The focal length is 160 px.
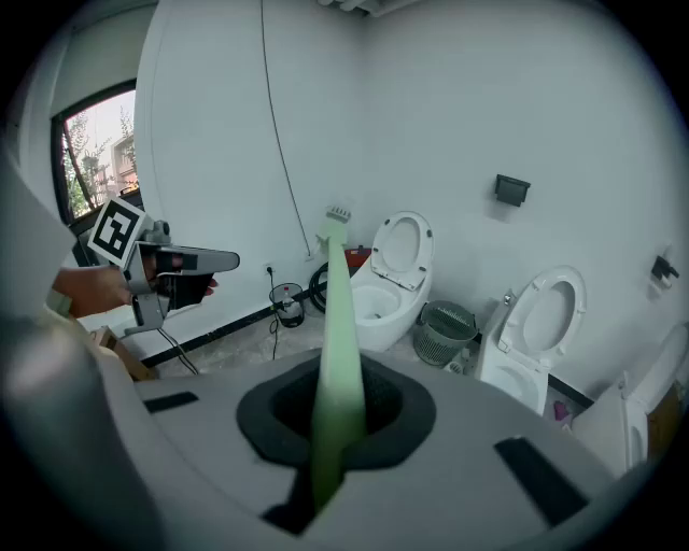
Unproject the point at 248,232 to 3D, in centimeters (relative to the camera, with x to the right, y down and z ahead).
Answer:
(-61.7, -24.8, 94.9)

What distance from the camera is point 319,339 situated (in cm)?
110.2

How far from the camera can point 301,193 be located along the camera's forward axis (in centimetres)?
107.9

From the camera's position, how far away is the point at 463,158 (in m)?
0.728

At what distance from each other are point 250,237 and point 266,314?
634 mm

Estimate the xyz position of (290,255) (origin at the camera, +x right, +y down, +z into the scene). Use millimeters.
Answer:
(-412, -121, 1209)

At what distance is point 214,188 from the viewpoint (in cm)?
71.9

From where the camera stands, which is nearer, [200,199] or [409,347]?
[200,199]

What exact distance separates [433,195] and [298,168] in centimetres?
93.5

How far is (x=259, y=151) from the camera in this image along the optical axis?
790 mm

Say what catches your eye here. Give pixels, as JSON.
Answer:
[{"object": "handle", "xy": [339, 344]}]

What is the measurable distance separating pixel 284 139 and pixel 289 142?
0.117 feet

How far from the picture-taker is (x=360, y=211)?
1.511m

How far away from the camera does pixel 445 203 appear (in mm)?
929

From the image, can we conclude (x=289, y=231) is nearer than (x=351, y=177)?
Yes

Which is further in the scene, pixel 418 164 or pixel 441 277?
pixel 441 277

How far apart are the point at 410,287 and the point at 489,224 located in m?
0.624

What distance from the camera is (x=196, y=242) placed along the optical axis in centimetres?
75.3
